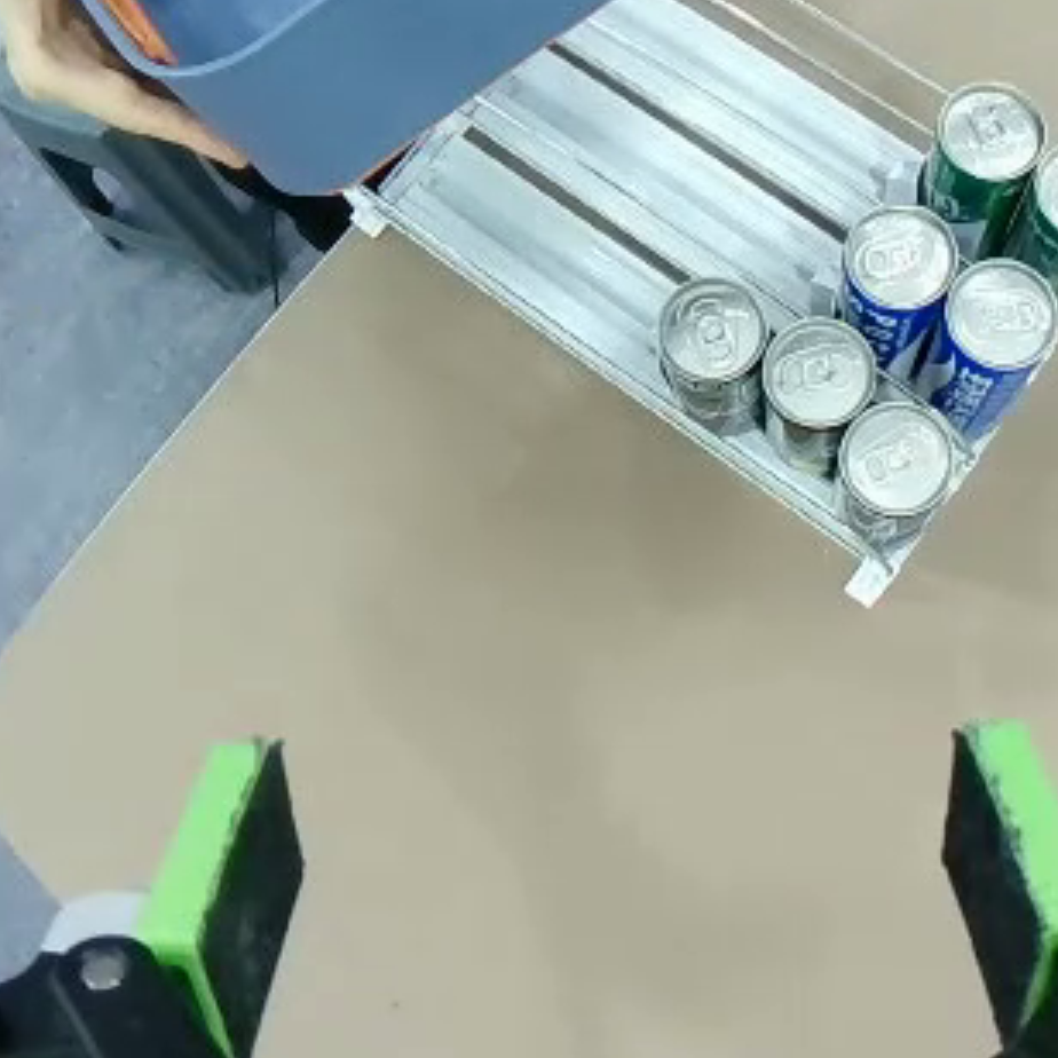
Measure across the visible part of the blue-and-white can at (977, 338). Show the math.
Actual size ≈ 4.6 cm
Opposite edges: (944, 314), (1027, 374)
Apparent size = sqrt((1027 - 944)^2 + (374 - 314)^2) = 102 px
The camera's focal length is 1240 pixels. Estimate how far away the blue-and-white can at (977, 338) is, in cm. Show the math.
Depth = focal length * actual size / apparent size = 1240 * 4.6 / 102 = 55.9 cm
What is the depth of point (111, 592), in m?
0.693
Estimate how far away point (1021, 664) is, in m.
0.625
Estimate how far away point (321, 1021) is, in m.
0.612
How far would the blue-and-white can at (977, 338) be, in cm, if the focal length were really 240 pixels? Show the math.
Depth = focal length * actual size / apparent size = 240 * 4.6 / 102 = 10.8 cm
